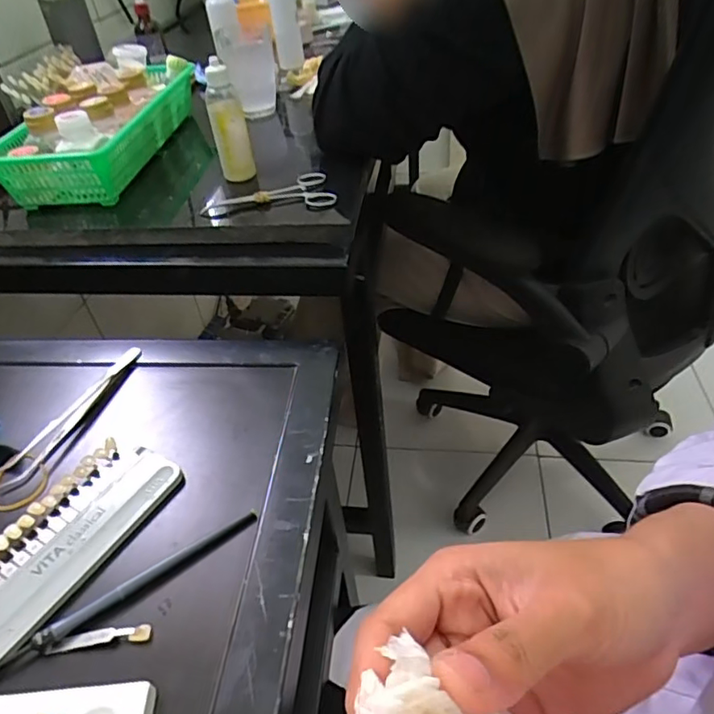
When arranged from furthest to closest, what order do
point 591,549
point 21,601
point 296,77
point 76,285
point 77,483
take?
1. point 296,77
2. point 76,285
3. point 77,483
4. point 21,601
5. point 591,549

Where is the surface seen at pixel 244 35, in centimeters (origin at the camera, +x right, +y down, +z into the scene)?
(-14.1, -40.2, 68.5)

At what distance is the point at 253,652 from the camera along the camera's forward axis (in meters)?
0.28

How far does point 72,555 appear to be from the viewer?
324mm

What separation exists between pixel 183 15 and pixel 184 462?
137.8 centimetres

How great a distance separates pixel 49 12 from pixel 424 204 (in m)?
0.65

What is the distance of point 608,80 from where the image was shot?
54.4 cm

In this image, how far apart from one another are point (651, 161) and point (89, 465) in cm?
55.1

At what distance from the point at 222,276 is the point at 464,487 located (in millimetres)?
888

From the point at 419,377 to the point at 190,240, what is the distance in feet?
3.24

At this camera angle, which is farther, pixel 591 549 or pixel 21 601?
pixel 21 601

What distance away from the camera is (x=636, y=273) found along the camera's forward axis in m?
0.68

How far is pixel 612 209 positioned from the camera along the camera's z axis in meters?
0.57

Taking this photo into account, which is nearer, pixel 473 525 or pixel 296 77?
pixel 296 77

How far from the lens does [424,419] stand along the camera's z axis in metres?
1.28

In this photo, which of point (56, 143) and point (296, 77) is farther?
point (296, 77)

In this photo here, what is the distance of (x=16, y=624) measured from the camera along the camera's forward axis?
29.5 centimetres

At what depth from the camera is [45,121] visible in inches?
20.34

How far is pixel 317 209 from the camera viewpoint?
48.8 cm

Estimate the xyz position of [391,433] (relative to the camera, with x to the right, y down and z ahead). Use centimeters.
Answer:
(7.9, 17.8, 126.8)

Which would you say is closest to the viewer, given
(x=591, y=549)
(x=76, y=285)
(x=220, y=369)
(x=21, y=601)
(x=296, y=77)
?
(x=591, y=549)

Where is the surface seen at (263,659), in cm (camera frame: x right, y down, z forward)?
(-4.7, 15.3, 27.7)

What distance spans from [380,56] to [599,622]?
1.568ft
